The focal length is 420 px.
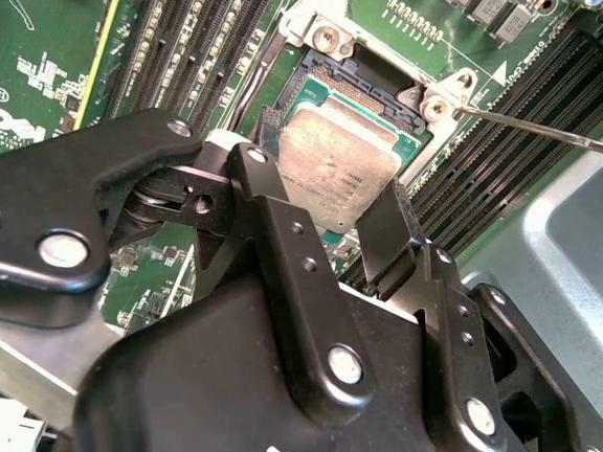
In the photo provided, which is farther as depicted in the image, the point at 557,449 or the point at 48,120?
the point at 48,120

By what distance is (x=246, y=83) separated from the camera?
0.146 metres

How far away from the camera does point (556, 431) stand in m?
0.091

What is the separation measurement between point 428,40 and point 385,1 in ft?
0.065

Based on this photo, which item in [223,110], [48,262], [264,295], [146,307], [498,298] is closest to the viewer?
[48,262]

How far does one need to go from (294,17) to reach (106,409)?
0.123m

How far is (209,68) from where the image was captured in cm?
14.2

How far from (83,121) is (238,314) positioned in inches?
4.44

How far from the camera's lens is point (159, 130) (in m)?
0.103

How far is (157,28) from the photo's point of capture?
0.132 m

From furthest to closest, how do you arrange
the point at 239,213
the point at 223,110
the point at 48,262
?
the point at 223,110 → the point at 239,213 → the point at 48,262

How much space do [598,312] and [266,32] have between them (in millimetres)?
147

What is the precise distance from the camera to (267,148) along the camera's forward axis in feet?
0.423

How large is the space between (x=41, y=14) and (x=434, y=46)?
0.423ft

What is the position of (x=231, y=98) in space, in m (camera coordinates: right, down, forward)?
(-0.025, -0.045, 0.149)

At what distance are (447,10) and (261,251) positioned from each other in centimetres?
10.5

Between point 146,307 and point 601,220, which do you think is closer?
point 601,220

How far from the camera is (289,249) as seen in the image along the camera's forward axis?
0.083 m

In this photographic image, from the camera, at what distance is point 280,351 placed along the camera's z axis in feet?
0.230

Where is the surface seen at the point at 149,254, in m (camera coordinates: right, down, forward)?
(-0.071, 0.013, 0.192)

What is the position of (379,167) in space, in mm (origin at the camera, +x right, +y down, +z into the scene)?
(28, -21, 150)

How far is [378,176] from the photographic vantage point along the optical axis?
0.152m
